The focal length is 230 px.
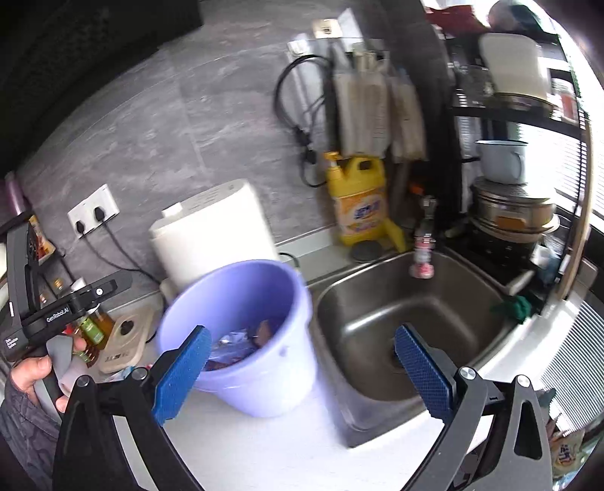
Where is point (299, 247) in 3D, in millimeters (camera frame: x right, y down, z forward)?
(-9, -30, 619)

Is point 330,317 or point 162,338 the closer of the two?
point 162,338

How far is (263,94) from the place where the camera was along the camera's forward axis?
42.8 cm

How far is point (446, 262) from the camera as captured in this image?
1.542 feet

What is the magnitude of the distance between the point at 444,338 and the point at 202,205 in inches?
22.58

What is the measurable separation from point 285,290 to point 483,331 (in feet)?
1.399

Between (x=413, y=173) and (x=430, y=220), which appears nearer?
(x=430, y=220)

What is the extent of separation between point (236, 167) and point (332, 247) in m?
0.322

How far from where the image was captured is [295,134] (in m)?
0.492

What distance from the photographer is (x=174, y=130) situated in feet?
1.351

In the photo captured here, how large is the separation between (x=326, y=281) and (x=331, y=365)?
0.215 metres

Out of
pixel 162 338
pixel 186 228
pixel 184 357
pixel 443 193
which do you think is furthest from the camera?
pixel 443 193

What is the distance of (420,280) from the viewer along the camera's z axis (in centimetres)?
54.7

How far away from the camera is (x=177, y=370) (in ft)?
0.239

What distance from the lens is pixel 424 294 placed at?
55.0 cm

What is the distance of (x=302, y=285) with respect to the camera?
0.252 meters

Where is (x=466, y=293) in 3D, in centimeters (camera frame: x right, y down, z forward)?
(36.8, 7.9, 42.2)

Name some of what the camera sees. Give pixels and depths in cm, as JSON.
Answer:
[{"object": "stainless steel sink", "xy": [396, 302], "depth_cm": 57.4}, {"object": "grey stone-look countertop", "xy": [264, 446], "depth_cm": 23.7}]
